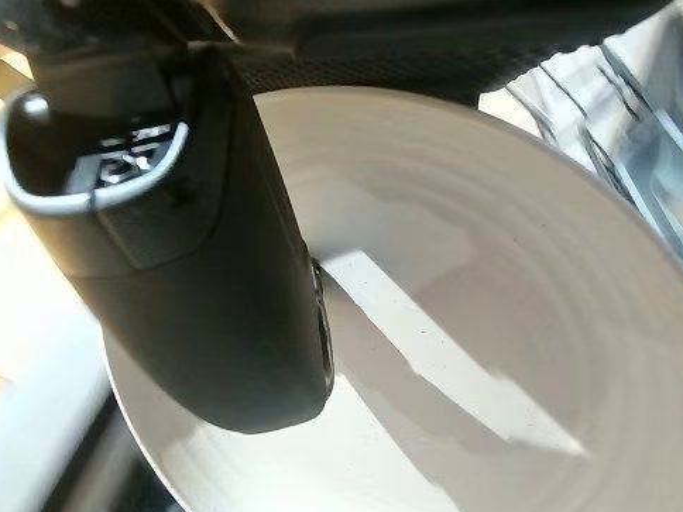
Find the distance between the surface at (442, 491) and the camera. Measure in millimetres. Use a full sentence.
Seen from the camera, the surface at (442, 491) lies at a depth of 156 mm.
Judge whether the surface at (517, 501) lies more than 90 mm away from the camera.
yes
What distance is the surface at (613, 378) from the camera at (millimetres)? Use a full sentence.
The z-distance from the camera to the surface at (613, 378) is 124 mm.
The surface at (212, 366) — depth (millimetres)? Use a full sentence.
The z-distance from the camera to the surface at (212, 366) is 69 mm.
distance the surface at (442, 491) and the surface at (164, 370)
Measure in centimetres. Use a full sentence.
A straight line from the surface at (442, 491) to the surface at (164, 370) would be 12.8 cm long.
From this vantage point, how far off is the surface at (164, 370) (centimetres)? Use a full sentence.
Along the camera's viewing axis, the surface at (164, 370) is 6.9 cm out.
